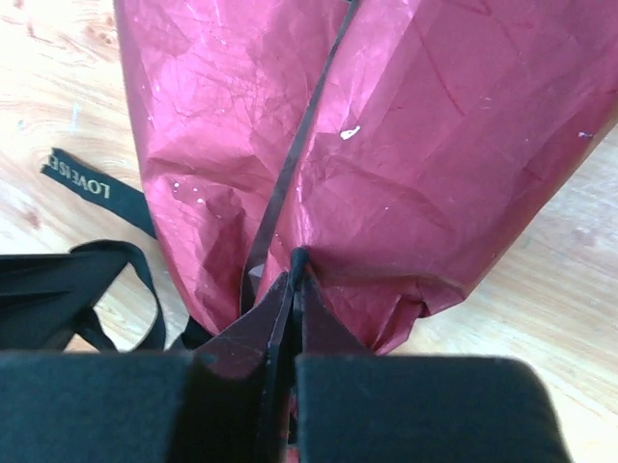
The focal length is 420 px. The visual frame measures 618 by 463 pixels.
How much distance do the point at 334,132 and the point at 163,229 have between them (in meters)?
0.087

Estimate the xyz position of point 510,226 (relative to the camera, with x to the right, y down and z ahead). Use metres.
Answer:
(0.063, -0.002, 0.128)

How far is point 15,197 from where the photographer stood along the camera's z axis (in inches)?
13.25

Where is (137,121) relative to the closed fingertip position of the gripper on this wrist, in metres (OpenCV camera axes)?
(-0.061, -0.061, 0.010)

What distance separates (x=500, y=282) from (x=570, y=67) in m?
0.105

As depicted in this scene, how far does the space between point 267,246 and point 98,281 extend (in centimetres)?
13.0

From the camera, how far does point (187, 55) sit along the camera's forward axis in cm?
14.0

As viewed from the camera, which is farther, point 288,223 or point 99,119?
point 99,119

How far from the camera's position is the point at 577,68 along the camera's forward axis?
102 mm

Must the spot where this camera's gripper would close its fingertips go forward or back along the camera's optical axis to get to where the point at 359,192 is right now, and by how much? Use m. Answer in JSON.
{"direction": "back", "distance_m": 0.021}

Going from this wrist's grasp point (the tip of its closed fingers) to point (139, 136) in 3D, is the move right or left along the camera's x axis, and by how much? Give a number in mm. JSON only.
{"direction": "left", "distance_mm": 61}

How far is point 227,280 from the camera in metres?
0.178

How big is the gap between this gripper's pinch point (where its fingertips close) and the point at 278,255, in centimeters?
1.5

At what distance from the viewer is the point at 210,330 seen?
0.182 meters

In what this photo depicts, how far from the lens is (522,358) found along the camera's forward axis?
18.6 centimetres

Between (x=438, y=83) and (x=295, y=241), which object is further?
(x=295, y=241)

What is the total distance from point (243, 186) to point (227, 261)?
34mm

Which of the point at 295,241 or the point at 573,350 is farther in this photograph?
the point at 573,350

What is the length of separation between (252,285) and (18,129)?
260mm

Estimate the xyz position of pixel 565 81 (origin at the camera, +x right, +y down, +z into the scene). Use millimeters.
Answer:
(65, -38, 103)

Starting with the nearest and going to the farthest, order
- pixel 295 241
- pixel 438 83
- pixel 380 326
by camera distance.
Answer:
pixel 438 83
pixel 295 241
pixel 380 326

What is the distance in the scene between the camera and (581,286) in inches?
6.64

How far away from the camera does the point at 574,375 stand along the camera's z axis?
0.584ft

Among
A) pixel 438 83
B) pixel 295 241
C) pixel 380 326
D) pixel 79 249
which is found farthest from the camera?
pixel 79 249

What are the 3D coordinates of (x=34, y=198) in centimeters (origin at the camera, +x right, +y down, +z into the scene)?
(-21.6, -2.6, 32.6)

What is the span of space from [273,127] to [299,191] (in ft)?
0.081

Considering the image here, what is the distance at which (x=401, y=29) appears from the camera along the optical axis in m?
0.108
